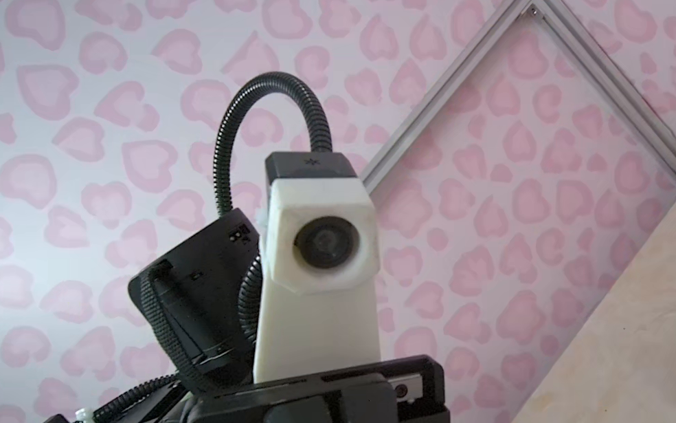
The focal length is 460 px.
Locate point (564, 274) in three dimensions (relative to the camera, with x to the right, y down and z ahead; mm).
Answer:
(388, 98, 727)

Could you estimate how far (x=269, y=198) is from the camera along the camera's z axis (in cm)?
17.0

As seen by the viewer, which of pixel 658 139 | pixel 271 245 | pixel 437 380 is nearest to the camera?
pixel 271 245

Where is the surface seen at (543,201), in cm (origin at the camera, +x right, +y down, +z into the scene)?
(34.6, -1.9, 73.6)

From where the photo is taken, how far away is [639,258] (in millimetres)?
621

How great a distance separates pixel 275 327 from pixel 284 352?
1.2 centimetres

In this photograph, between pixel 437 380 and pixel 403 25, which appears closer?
pixel 437 380

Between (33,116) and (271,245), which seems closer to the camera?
(271,245)

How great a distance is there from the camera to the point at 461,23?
756 millimetres

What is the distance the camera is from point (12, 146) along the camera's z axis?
789mm

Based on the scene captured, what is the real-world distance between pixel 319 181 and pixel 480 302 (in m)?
0.636

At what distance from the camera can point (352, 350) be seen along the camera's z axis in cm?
19.3

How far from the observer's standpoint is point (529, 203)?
0.738m

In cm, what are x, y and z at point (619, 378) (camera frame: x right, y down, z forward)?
(33.7, 18.8, 48.0)

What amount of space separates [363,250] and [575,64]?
73.3cm

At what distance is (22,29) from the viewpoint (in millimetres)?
793

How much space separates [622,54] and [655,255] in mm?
306

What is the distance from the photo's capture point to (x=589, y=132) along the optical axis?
0.736 meters

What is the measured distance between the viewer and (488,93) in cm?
74.9

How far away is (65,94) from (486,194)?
0.617m

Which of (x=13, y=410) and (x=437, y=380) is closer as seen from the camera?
(x=437, y=380)

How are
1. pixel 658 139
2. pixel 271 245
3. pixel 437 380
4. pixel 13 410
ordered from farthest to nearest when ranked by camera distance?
pixel 13 410 → pixel 658 139 → pixel 437 380 → pixel 271 245

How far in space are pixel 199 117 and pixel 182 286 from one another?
568 mm
